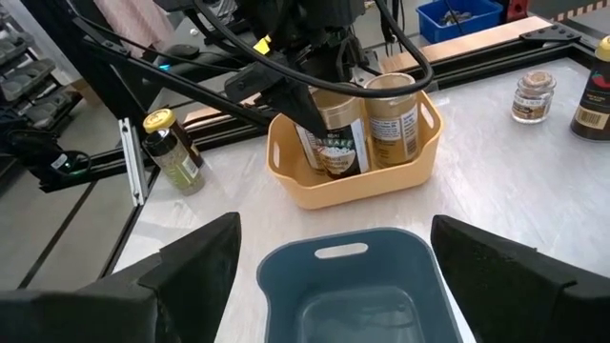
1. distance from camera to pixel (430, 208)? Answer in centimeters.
36.0 centimeters
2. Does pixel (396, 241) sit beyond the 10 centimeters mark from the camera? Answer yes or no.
yes
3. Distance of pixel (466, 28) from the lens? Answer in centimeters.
217.1 centimeters
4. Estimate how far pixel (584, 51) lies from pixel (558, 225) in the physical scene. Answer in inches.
12.8 inches
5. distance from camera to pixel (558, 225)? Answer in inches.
12.0 inches
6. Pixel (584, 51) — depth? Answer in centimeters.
45.9 centimeters
